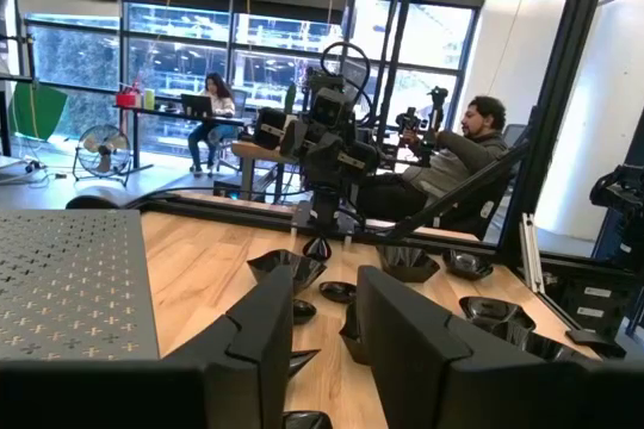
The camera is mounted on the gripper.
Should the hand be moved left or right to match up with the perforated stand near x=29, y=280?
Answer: left
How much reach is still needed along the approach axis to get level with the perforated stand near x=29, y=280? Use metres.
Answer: 0.099 meters
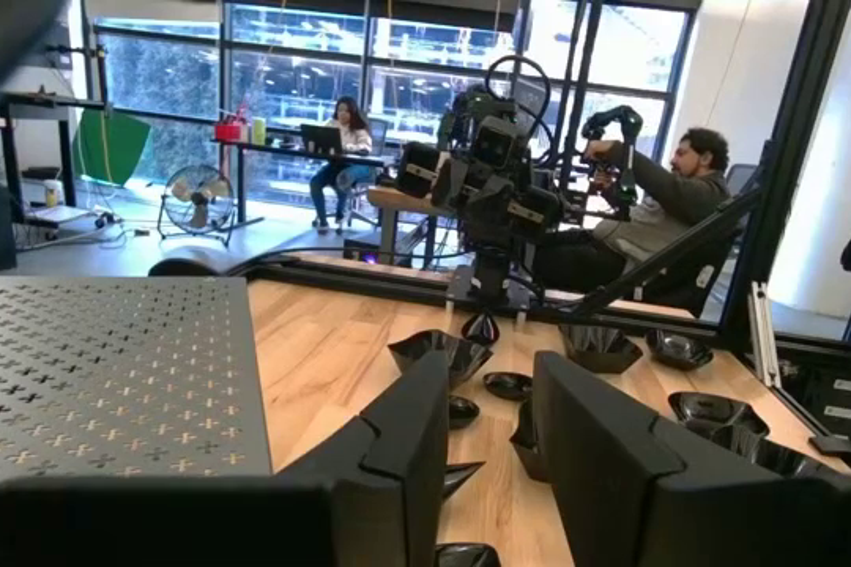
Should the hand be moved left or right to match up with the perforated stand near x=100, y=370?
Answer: left
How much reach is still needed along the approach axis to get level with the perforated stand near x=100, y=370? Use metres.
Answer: 0.099 meters
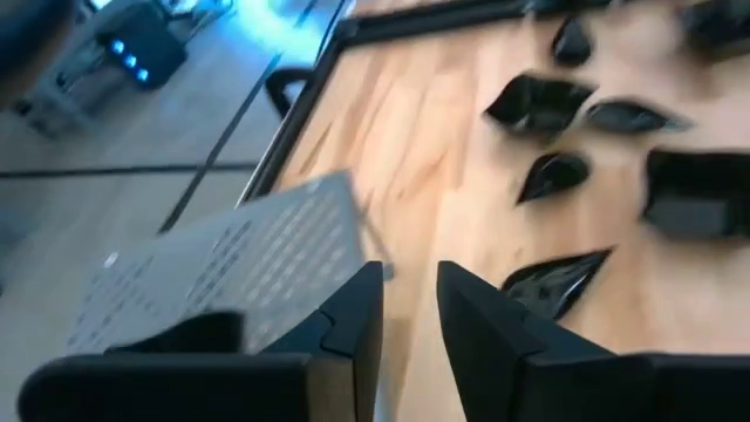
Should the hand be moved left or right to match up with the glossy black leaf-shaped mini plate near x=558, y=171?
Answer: right
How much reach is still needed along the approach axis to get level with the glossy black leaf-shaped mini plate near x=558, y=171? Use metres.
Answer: 0.258 meters
